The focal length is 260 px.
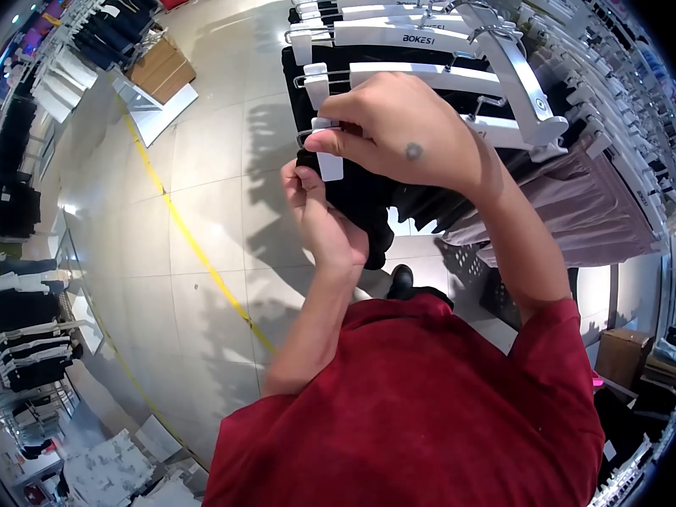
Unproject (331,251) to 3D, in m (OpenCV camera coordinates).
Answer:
(-0.006, -0.002, 0.246)

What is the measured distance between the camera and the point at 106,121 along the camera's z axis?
64.09 inches

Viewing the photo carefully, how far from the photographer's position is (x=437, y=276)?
4.655 ft

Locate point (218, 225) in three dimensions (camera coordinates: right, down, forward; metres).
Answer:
(-0.768, -0.187, 1.544)

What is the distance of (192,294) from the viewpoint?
153.7cm

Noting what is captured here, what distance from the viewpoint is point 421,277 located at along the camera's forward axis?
1.45m

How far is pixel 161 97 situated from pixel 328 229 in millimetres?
2250

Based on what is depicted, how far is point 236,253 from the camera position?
5.008 ft

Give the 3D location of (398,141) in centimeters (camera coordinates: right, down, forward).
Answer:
(3.9, -7.0, 15.0)

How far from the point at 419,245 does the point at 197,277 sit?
1.42m

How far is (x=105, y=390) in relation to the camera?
143.2 cm

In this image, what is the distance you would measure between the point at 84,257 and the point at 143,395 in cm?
157.4

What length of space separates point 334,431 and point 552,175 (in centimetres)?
55.8

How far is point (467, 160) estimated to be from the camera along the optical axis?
149 mm

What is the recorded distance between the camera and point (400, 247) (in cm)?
145.4

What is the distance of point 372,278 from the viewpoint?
1.43 meters
